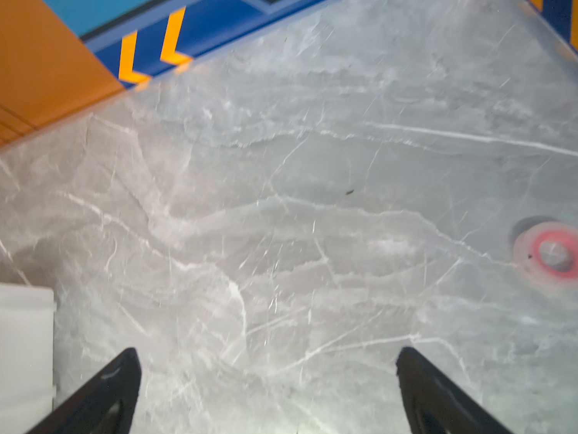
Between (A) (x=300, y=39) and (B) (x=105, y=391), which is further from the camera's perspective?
(A) (x=300, y=39)

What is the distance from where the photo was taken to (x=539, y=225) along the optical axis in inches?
9.11

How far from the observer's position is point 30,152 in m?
0.430

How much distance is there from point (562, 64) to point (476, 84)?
74 millimetres

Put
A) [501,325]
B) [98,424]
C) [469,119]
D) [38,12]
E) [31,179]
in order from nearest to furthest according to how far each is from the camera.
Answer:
[98,424], [501,325], [469,119], [38,12], [31,179]

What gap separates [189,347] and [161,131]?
0.921 feet

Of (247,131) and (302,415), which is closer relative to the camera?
(302,415)

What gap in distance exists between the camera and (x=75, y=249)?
338 millimetres

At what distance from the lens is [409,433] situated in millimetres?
210

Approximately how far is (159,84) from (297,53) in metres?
0.226

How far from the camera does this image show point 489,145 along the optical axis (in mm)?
268

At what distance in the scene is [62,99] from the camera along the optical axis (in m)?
0.441

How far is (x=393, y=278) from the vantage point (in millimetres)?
247

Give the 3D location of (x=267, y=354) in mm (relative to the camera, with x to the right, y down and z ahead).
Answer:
(-22, 123, 247)

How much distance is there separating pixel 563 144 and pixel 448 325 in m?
0.187

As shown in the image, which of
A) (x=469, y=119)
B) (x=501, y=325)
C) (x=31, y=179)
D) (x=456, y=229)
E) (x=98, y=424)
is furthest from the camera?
(x=31, y=179)

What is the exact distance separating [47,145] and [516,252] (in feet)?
2.176

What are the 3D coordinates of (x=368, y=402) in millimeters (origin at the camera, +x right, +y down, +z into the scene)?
(64, 143, 220)

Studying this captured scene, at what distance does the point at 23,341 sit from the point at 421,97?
0.508 metres

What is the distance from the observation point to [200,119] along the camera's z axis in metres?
0.362

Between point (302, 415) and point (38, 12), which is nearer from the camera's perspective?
point (302, 415)

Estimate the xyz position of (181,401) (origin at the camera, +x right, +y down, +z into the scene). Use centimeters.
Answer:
(-10.7, 17.0, 24.9)

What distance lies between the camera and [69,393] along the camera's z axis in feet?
0.902
